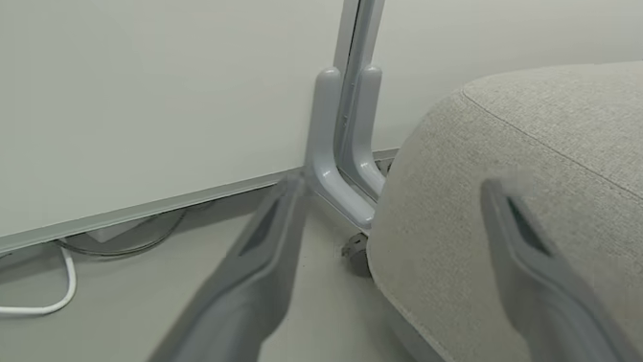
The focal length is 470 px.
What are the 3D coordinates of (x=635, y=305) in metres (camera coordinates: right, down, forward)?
(0.197, 0.080, 0.267)

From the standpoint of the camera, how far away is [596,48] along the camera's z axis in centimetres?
106.6

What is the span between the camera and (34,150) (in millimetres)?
524

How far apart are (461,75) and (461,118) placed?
0.49 meters

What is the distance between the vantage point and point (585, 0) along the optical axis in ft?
3.02

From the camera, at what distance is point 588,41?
40.28 inches

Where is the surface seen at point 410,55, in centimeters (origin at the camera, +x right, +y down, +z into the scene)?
(14.5, -20.6, 74.3)

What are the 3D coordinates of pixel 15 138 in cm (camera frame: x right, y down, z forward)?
(-29.3, -4.3, 50.7)

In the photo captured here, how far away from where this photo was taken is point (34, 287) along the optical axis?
1.983 feet

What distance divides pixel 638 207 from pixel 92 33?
503 mm

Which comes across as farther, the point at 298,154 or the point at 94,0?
the point at 298,154

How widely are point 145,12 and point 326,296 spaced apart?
398 mm

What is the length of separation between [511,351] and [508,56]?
2.289 ft

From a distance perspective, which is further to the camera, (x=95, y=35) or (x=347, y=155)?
(x=347, y=155)

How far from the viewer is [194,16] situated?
530 mm

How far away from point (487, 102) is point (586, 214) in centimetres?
13.6

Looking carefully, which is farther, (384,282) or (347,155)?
(347,155)

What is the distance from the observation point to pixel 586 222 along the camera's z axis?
0.967ft

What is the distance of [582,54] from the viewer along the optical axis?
104.4cm

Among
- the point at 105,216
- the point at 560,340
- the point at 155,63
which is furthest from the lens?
the point at 105,216

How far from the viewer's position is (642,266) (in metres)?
0.27

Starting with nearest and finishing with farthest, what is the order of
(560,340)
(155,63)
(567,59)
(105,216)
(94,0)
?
(560,340)
(94,0)
(155,63)
(105,216)
(567,59)

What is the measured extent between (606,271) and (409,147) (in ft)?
0.70
